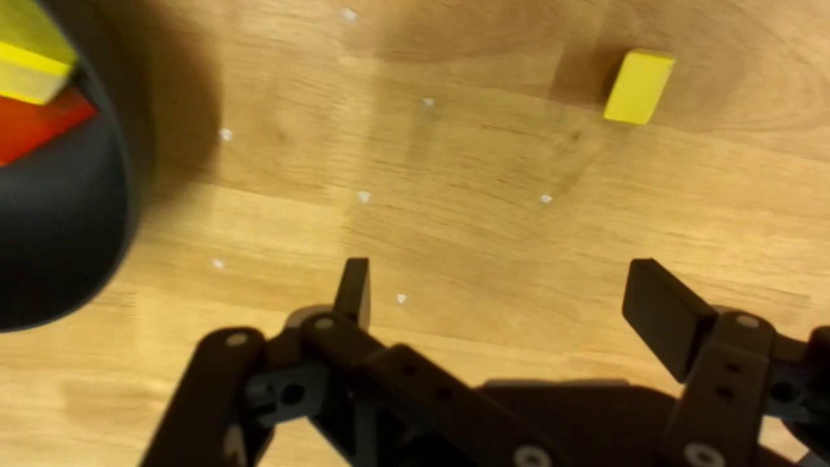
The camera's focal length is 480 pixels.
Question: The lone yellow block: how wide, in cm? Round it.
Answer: 2

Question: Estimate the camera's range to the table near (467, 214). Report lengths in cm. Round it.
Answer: 25

